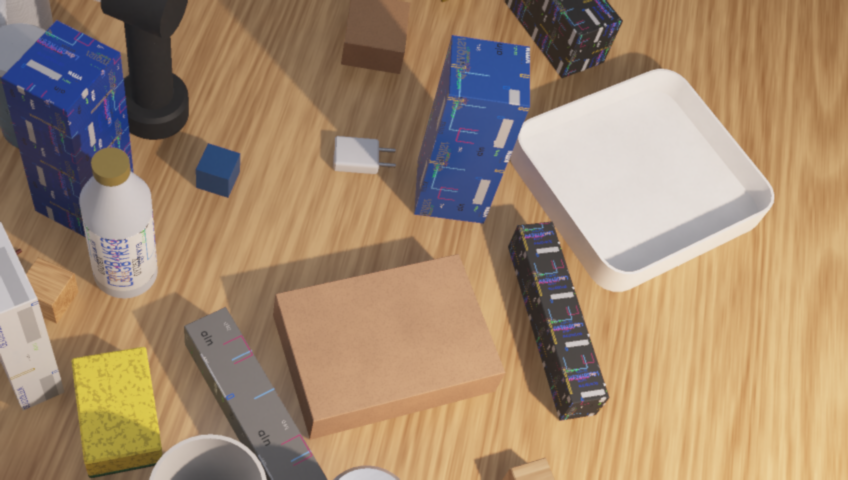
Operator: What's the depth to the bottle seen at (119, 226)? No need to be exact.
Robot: 93 centimetres.
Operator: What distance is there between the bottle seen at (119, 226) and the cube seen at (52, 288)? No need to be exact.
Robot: 11 centimetres.
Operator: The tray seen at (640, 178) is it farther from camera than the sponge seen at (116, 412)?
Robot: Yes.
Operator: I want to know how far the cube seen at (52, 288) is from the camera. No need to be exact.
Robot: 99 centimetres.
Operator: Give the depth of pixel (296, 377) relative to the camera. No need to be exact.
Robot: 100 centimetres.
